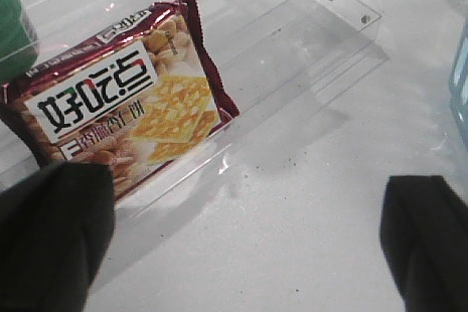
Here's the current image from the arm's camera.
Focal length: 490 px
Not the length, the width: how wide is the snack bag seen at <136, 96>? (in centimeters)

Approximately 13.6 centimeters

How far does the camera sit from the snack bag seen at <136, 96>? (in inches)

Approximately 13.0 inches

